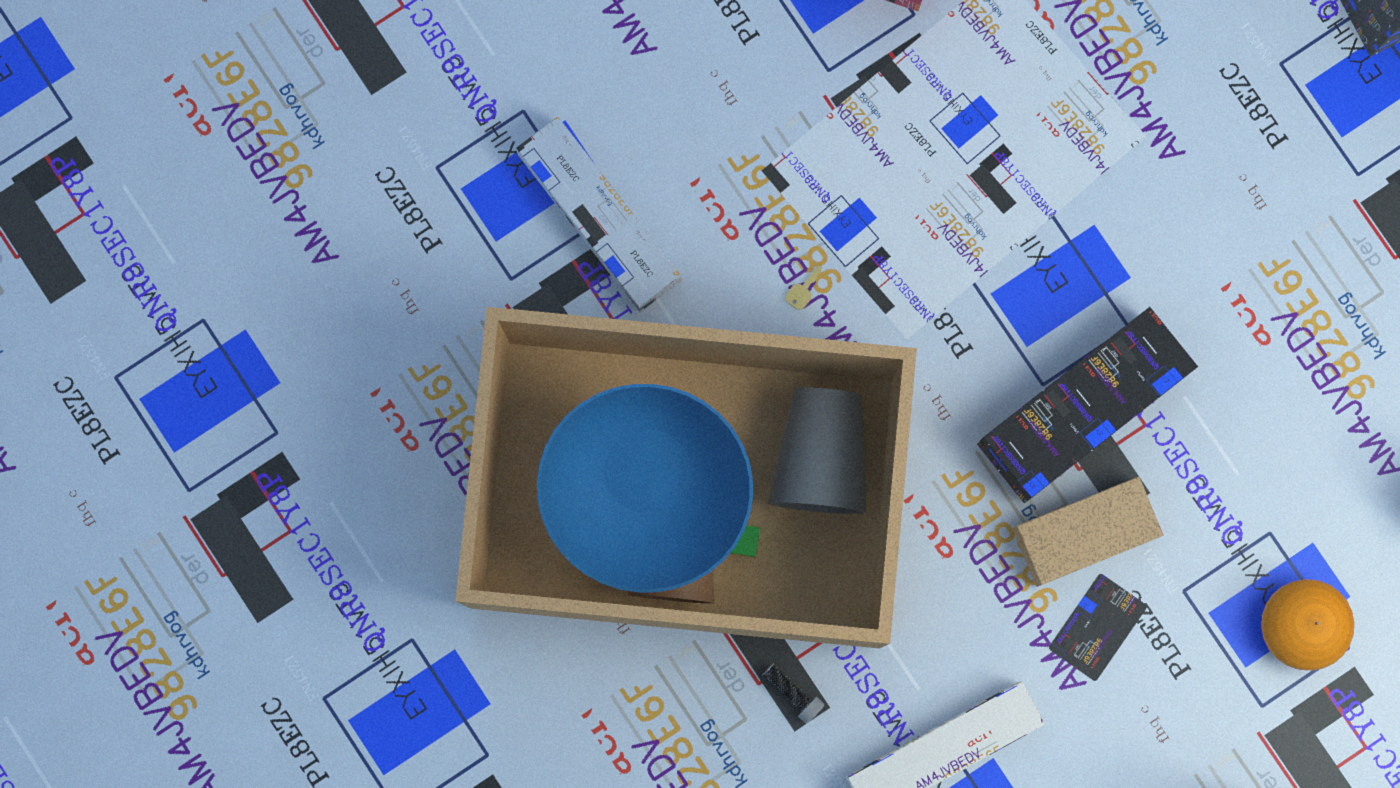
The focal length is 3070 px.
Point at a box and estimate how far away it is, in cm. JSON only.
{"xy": [954, 743], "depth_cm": 278.5}
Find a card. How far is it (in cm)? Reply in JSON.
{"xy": [1097, 627], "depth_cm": 283.5}
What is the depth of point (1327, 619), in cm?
276.1
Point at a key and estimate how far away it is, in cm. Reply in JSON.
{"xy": [802, 291], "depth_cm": 286.7}
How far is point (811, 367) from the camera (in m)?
2.817
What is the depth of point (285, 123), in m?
2.889
